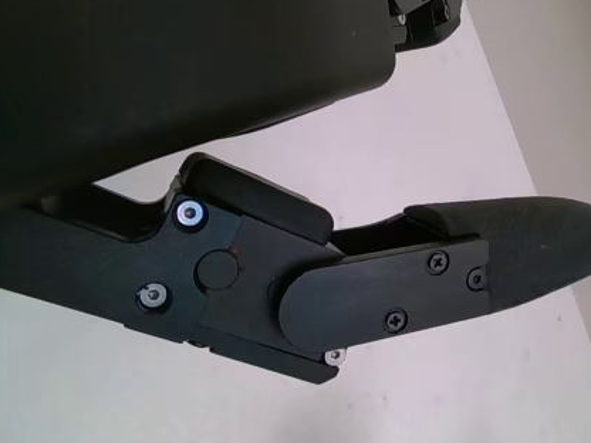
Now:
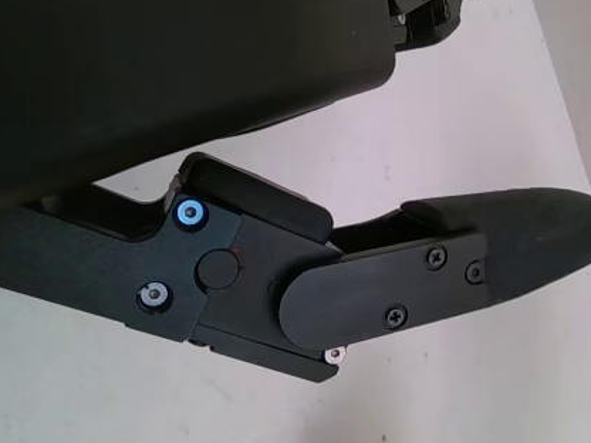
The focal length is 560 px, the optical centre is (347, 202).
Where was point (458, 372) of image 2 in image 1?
[419, 412]
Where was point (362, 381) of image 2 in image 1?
[323, 430]
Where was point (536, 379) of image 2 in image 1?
[498, 411]
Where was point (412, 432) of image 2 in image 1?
out of view
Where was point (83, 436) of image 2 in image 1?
out of view
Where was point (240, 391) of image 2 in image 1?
out of view
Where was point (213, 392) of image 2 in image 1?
out of view
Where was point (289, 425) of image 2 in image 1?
out of view
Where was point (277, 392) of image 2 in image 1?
out of view
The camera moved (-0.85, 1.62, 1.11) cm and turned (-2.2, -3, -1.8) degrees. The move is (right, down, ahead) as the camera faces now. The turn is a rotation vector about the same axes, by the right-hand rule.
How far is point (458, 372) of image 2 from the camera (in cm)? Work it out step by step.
Same point in image 1: (419, 412)
Lens distortion: small
Without the rotation = (419, 412) rotated by (2.2, 3, 1.8) degrees = (442, 392)
Shift in y = 392 − 372 = 20 px
Pixels from centre = 392 − 202 = 190 px
Depth = (focal length × move down − pixels from centre × move ahead) / shift = (560 × 1.62 − 190 × 1.11) / 20 = (907.2 − 210.9) / 20 = 696.3 / 20 = 34.8 cm
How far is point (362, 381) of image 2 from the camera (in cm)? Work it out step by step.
Same point in image 1: (323, 430)
Lens distortion: small
Without the rotation = (323, 430) rotated by (2.2, 3, 1.8) degrees = (346, 405)
Shift in y = 405 − 381 = 24 px
Pixels from centre = 405 − 202 = 203 px
Depth = (focal length × move down − pixels from centre × move ahead) / shift = (560 × 1.62 − 203 × 1.11) / 24 = (907.2 − 225.33) / 24 = 681.87 / 24 = 28.4 cm
